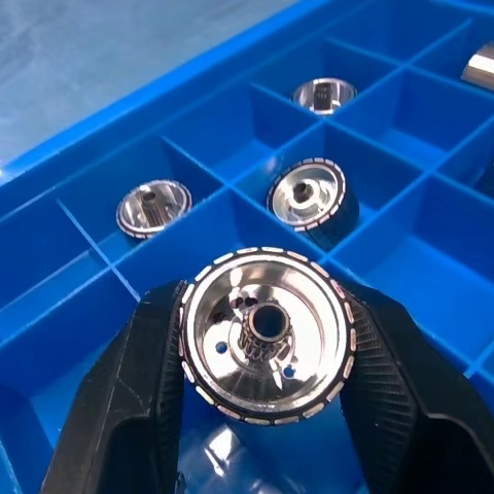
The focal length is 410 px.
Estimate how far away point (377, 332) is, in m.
0.073
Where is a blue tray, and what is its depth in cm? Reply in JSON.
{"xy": [37, 285], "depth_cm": 18.2}
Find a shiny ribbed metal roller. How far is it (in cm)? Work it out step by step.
Pixel: (269, 337)
Endpoints: (266, 424), (270, 248)
Size in pixels = √((270 - 266)² + (424 - 248)²) = 176 px
Real size ≈ 3.5 cm
Distance from the camera = focal length · real size / size in pixels = 410 · 3.5 / 176 = 8.2 cm
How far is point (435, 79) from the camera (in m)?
0.183
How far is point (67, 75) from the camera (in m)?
0.367
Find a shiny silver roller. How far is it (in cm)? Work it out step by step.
Pixel: (159, 201)
Endpoints: (120, 228), (182, 184)
Size in pixels = √((182 - 120)² + (228 - 184)²) = 76 px
Real size ≈ 3.3 cm
Distance from the camera = focal length · real size / size in pixels = 410 · 3.3 / 76 = 17.8 cm
